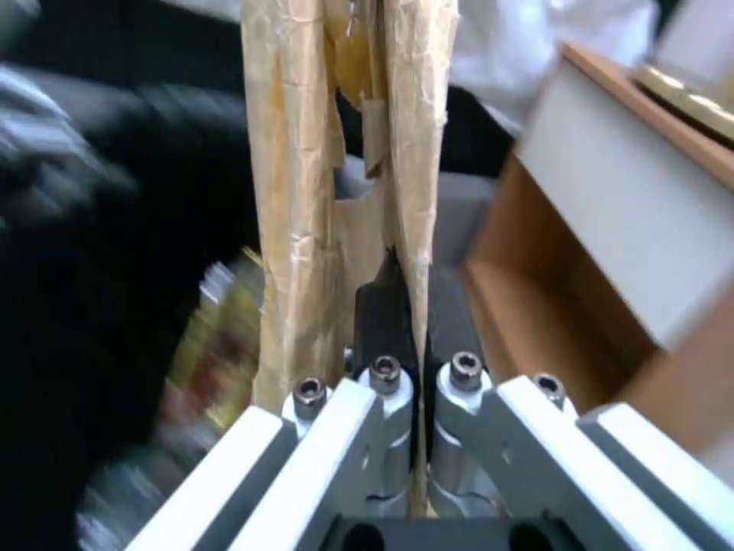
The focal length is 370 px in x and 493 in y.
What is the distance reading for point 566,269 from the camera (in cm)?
89.9

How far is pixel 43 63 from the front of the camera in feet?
1.796

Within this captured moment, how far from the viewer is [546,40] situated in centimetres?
69.8

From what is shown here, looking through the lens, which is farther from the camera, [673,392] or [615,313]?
[615,313]

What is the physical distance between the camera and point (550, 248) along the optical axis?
2.808ft

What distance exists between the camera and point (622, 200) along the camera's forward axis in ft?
1.688

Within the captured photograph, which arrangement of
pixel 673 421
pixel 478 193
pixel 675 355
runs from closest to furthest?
pixel 675 355 < pixel 673 421 < pixel 478 193

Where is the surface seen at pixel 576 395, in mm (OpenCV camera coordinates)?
(388, 166, 687)

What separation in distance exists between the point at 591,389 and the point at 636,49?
0.545 meters

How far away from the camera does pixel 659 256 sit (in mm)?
468

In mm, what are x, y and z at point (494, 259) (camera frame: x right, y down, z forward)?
(287, -30, 844)

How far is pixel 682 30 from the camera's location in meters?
0.761

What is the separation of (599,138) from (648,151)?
0.254 feet

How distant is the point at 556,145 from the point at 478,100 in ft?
0.537

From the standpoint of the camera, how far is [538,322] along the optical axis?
2.589 feet

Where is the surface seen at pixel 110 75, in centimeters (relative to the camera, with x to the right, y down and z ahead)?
(-40.1, -23.5, 57.3)

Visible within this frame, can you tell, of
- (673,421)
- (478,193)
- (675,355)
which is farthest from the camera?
(478,193)

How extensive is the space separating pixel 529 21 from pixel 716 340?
484mm

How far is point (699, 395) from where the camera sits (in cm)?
54.0

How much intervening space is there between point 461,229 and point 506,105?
0.692 feet

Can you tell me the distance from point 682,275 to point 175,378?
582mm

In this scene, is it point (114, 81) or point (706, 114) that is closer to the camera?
point (706, 114)
